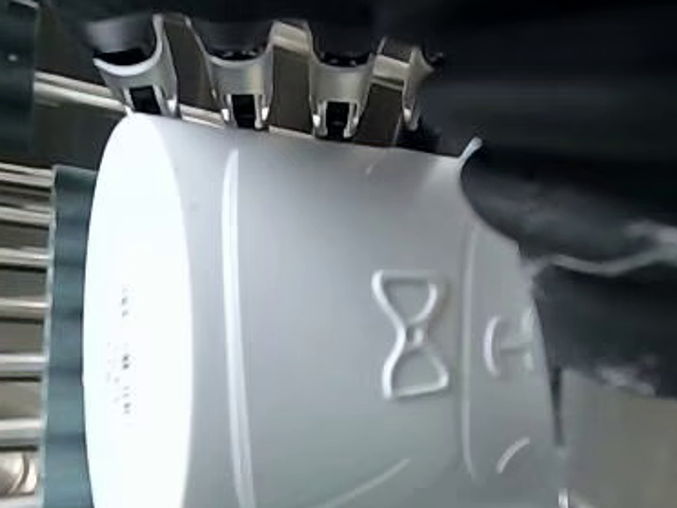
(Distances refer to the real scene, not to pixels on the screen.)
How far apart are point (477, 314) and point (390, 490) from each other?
3.3cm

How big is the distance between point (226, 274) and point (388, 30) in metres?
0.040

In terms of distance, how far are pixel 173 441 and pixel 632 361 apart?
6.2 centimetres

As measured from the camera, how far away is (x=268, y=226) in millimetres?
87

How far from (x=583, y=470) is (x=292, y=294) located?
0.158 feet

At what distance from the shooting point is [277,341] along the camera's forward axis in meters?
0.082

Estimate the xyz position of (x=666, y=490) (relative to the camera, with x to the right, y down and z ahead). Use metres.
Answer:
(0.043, 0.031, 0.072)

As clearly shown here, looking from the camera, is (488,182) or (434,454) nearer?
(488,182)

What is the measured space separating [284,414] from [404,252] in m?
0.033

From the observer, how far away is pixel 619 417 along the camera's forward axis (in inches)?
2.76

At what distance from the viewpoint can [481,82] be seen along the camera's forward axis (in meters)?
0.063

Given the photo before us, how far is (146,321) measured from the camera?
0.093m

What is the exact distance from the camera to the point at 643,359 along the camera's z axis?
0.215 feet

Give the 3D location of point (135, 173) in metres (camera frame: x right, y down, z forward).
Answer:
(-0.037, -0.014, 0.101)

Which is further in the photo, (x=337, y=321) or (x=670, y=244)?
(x=337, y=321)

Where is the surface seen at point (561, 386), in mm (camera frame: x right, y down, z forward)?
(29, 18, 74)

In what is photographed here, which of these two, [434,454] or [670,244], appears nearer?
[670,244]

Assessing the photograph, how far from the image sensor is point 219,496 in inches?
3.05

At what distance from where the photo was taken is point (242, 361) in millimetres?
79

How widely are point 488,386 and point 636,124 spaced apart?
0.178ft

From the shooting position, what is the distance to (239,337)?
3.13 inches
